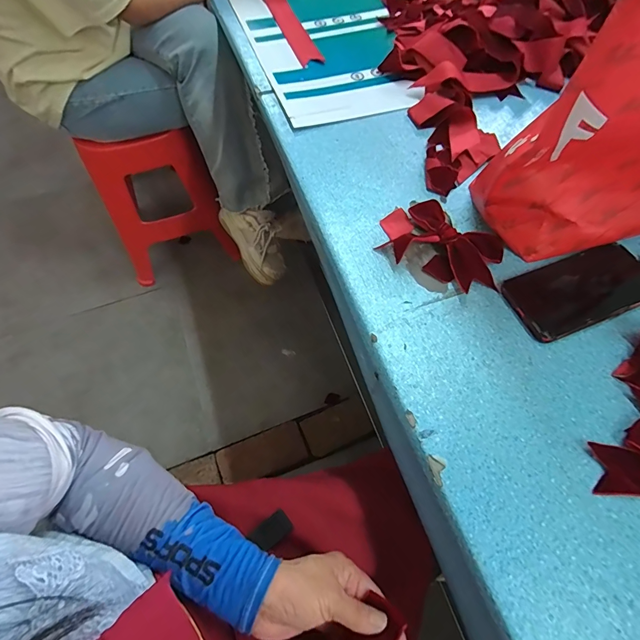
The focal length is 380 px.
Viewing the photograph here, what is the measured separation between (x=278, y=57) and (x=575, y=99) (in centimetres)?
50.5

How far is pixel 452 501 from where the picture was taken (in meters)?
0.304

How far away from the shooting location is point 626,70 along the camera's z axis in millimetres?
247

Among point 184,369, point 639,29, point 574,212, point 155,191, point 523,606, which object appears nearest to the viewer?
point 639,29

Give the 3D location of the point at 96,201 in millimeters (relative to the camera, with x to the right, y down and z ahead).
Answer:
(-913, -483, 1539)

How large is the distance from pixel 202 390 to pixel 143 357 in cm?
23.3

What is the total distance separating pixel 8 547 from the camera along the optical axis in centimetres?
19.3

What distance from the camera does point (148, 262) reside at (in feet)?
4.018

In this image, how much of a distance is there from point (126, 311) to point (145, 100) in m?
0.648

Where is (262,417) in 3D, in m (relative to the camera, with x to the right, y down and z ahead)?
(-0.164, 0.277, 1.073)

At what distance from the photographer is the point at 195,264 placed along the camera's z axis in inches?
50.28

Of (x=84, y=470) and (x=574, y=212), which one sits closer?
(x=84, y=470)

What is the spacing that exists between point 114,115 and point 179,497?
863mm

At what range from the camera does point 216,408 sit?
1066 millimetres

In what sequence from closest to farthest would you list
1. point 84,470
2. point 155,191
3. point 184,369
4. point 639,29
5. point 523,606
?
1. point 639,29
2. point 523,606
3. point 84,470
4. point 184,369
5. point 155,191

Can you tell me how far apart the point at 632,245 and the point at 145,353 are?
1.162m

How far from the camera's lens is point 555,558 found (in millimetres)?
284

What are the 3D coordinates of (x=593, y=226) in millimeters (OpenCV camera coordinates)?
(288, -98, 396)

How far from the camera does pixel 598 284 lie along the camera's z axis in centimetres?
52.0

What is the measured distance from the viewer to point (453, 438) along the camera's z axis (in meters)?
0.329

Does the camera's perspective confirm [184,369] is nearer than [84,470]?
No

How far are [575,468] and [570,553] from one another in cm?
6.6

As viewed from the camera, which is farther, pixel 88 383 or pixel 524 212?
pixel 88 383
